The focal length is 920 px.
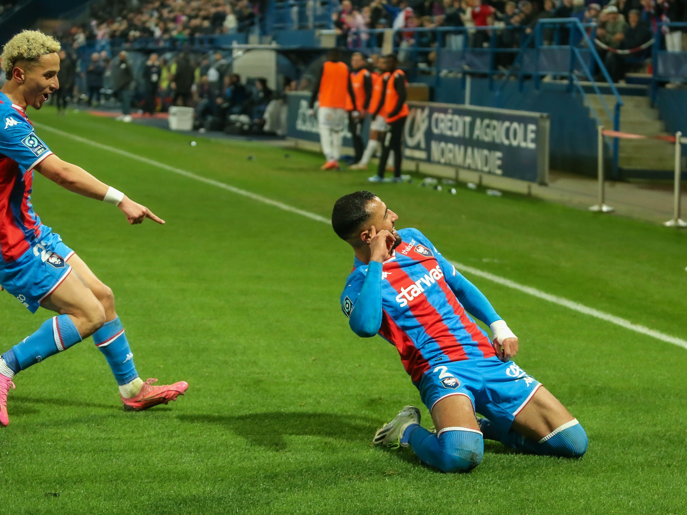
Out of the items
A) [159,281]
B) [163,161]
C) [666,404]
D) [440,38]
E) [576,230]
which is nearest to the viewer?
[666,404]

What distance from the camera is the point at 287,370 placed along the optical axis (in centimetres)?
602

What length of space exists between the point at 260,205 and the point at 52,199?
10.3 ft

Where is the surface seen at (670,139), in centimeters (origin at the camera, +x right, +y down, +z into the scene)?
(461, -166, 1291)

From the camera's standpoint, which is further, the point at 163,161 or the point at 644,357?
the point at 163,161

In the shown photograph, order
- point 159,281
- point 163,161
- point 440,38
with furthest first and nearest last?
point 440,38
point 163,161
point 159,281

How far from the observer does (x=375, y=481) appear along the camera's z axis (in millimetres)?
4019

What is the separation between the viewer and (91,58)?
44.5 meters

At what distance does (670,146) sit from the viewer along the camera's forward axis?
62.3 feet

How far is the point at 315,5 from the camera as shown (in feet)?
114

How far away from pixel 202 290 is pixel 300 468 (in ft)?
14.3

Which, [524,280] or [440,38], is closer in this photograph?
[524,280]

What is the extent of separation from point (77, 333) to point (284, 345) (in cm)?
216

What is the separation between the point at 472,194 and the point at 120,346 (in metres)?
11.4

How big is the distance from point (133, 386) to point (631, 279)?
5.96 metres

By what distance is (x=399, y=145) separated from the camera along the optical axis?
56.7 ft

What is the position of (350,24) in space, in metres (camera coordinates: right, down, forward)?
(0.24, -7.65, 30.16)

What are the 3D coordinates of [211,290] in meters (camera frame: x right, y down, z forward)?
(-1.21, 0.30, 8.39)

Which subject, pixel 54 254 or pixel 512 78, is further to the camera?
pixel 512 78

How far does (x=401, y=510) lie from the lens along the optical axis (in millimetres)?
3689

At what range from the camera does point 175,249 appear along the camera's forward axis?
10373mm

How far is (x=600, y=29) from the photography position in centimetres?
2019

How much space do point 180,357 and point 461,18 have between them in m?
19.9
